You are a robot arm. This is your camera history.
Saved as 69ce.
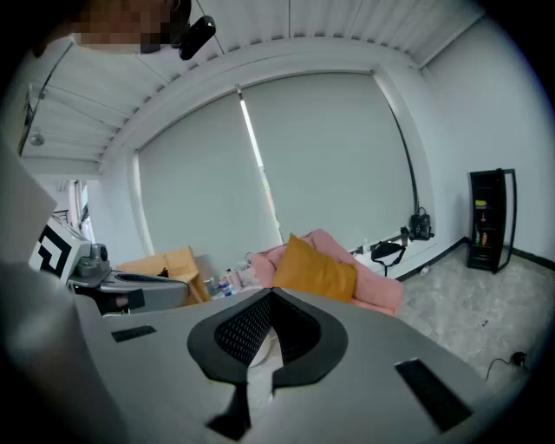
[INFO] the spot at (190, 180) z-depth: 131 cm
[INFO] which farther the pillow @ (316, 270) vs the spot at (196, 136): the spot at (196, 136)
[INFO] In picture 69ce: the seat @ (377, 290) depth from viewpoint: 57 cm
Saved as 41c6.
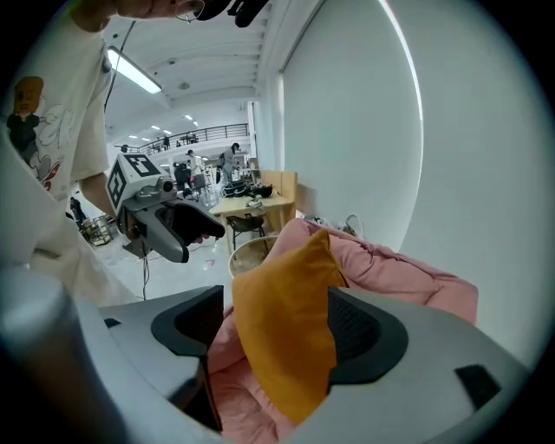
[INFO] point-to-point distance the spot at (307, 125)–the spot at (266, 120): 112 cm
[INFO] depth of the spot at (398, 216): 53 cm
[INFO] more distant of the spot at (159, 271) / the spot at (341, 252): the spot at (159, 271)
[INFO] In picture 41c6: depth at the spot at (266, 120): 187 cm
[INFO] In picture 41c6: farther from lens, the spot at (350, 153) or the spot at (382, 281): the spot at (350, 153)
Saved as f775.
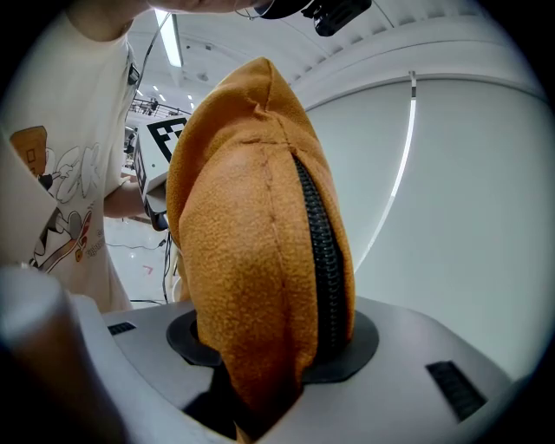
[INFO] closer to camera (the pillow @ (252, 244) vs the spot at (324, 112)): the pillow @ (252, 244)
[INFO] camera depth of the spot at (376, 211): 63 cm
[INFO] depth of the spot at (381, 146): 63 cm
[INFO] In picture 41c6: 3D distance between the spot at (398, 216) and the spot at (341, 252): 48 cm
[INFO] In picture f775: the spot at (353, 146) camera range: 81 cm
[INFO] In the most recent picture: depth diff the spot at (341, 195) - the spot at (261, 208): 79 cm
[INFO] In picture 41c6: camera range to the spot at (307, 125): 115 cm
